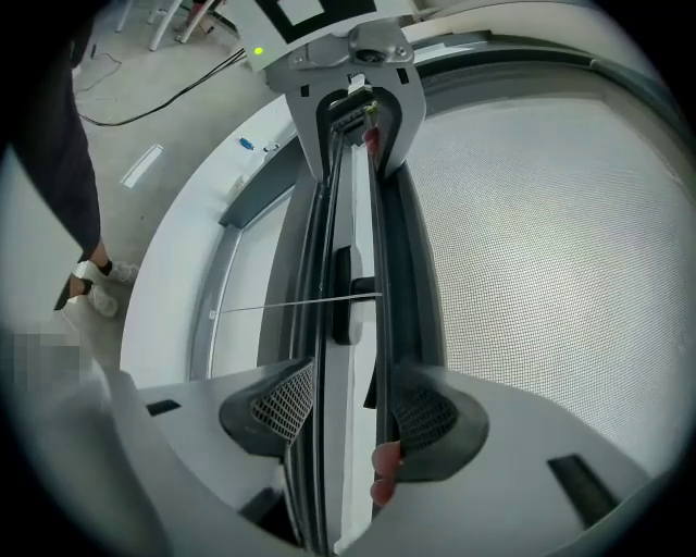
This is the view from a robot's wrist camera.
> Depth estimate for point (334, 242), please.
Somewhere near 8.1 in.
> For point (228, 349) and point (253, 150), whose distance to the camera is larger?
Point (253, 150) is further.
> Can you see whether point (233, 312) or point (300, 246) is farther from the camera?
Looks like point (233, 312).
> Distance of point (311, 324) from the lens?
Somewhere near 6.2 in.
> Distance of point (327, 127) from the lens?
Roughly 4.3 in.
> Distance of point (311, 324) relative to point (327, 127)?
roughly 7.1 in
